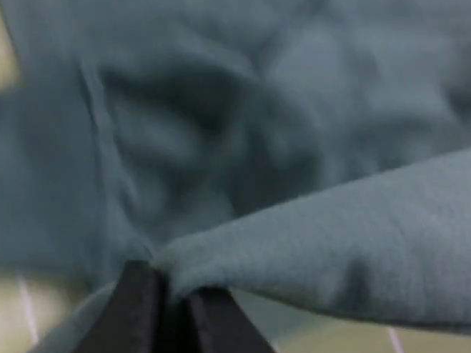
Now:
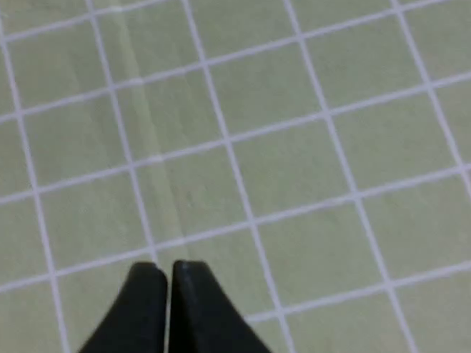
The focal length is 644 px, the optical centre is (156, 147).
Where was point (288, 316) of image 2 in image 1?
out of view
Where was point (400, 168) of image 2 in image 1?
out of view
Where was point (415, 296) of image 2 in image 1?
out of view
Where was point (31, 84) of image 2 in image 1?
out of view
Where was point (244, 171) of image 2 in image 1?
out of view
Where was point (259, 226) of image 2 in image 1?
out of view
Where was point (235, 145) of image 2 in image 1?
out of view
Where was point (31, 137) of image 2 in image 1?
out of view
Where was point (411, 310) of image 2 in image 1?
out of view
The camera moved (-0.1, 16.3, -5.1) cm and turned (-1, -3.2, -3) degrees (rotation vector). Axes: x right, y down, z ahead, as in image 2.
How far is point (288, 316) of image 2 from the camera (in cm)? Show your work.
In image 1: out of view, so can't triangulate
Estimated depth ≈ 27.7 cm
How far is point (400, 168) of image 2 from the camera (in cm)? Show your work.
In image 1: out of view, so can't triangulate
Estimated depth ≈ 28.8 cm
